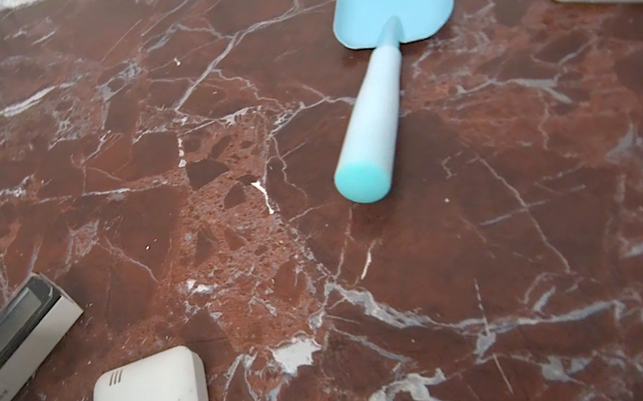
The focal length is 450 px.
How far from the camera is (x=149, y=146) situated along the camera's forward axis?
312 mm

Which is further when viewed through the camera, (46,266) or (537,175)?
(46,266)

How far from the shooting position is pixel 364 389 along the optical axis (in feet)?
0.63

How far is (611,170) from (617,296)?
0.06 meters

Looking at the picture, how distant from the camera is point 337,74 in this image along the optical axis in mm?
307

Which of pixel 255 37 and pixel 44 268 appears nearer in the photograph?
pixel 44 268

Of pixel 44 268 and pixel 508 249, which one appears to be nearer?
pixel 508 249

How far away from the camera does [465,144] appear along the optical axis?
0.834 ft

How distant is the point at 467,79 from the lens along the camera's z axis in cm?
27.9

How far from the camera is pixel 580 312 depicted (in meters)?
0.20

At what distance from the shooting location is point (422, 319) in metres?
0.21

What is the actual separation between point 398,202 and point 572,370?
0.311ft

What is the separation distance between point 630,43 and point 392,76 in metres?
0.11

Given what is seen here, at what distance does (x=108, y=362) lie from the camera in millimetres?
220

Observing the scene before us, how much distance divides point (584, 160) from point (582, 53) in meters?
0.07

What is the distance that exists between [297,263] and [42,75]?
1.168 ft

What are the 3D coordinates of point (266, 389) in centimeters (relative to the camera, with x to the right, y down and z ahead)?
(-2.6, 8.0, 19.9)

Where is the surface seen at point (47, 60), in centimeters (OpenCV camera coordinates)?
(-28.5, -13.7, 42.7)

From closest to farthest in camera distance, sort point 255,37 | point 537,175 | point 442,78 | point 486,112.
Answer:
1. point 537,175
2. point 486,112
3. point 442,78
4. point 255,37

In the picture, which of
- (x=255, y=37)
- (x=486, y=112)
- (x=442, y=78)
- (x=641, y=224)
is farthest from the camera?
(x=255, y=37)

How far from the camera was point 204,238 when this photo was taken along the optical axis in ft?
0.83

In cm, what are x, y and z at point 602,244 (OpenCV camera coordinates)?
(10.7, 1.7, 21.2)

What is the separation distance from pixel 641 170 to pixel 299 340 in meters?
0.16
